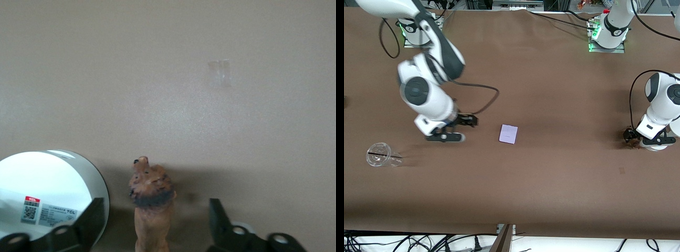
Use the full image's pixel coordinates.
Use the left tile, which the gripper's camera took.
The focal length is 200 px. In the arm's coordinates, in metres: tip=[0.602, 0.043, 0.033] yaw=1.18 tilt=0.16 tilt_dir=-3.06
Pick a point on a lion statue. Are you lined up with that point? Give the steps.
Lion statue: at (153, 210)
Spot straight below the gripper: (156, 205)
Offset right in the picture ≈ 0.000 m
Offset up in the picture ≈ 0.002 m
Picture right, in the arm's axes = (cos(yaw), sin(yaw)) = (cos(1.18), sin(1.18)) = (0.381, 0.925)
Picture up, in the arm's axes = (-sin(yaw), cos(yaw)) = (-0.925, 0.381)
Move = offset right * picture right + offset up * picture up = 0.000 * (0.381, 0.925) + 0.002 * (-0.925, 0.381) = (-0.002, 0.001) m
Target = tip + move = (0.602, 0.043) + (-0.002, 0.001) = (0.600, 0.044) m
Distance to move = sqrt((-0.002)^2 + 0.001^2) = 0.002 m
Lined up (within 0.02 m)? 0.002 < 0.02, so yes
